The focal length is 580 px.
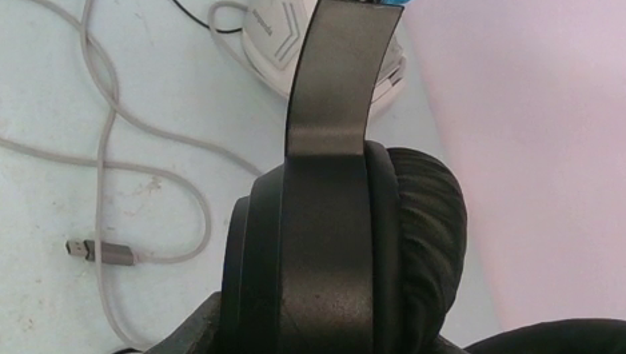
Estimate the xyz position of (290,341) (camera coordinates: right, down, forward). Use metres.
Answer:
(-0.004, 0.028, 0.097)

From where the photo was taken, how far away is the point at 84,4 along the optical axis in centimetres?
43.9

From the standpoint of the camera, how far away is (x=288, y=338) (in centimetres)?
9.7

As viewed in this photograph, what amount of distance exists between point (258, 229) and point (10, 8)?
1.200 feet

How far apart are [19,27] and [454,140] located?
531 millimetres

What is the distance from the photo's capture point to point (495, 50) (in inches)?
27.65

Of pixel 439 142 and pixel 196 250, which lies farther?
pixel 439 142

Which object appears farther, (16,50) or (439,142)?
(439,142)

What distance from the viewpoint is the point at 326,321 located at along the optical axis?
98mm

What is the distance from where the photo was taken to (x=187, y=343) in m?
0.101

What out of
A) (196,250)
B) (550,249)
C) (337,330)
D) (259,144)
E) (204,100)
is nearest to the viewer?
(337,330)

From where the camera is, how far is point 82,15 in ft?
1.417

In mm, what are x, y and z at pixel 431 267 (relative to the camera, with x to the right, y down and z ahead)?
(23, 18, 111)

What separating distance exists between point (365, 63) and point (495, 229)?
26.34 inches

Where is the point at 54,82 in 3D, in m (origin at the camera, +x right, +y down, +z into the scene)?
(-0.181, -0.066, 0.406)

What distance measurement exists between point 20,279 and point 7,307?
0.019 meters

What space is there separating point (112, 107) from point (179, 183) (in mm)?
76

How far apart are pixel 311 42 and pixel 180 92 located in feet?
1.233

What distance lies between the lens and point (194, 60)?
1.646 ft

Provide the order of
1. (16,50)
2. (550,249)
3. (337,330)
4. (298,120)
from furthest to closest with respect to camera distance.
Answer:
(550,249) → (16,50) → (298,120) → (337,330)

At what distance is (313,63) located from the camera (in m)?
0.125

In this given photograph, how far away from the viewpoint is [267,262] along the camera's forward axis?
0.108 metres
